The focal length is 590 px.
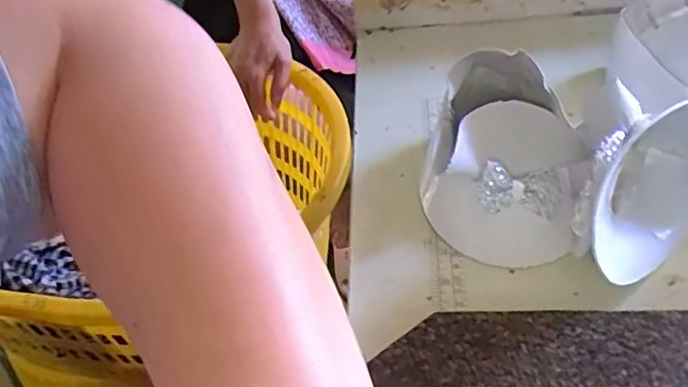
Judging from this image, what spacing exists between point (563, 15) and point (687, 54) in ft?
0.57

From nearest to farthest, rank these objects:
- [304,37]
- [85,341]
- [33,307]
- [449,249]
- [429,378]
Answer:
[429,378] < [449,249] < [33,307] < [85,341] < [304,37]

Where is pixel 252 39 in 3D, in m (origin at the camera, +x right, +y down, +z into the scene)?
(-0.130, -0.219, 0.842)

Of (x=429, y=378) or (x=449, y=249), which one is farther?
(x=449, y=249)

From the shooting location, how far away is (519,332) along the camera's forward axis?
1.123 feet

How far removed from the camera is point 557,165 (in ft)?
1.36

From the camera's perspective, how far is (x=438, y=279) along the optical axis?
1.287 ft

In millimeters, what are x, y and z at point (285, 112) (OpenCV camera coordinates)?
(-86, -120, 879)

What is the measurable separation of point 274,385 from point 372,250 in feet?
0.81

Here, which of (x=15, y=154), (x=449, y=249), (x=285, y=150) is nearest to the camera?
(x=15, y=154)

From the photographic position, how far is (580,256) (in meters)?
0.38

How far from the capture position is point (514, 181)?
41.0 centimetres

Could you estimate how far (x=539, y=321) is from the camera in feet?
1.13

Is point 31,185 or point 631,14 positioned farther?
point 631,14

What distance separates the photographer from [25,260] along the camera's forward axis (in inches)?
28.23

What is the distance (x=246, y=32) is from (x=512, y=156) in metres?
0.54

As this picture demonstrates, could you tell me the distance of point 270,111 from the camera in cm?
88.1

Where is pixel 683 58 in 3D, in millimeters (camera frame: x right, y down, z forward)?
(267, -106, 463)

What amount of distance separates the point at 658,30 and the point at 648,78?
0.04m

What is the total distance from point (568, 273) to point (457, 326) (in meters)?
0.09

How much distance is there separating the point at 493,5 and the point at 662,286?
35.2 centimetres

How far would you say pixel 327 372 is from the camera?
17.9 cm

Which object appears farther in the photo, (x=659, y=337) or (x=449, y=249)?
(x=449, y=249)
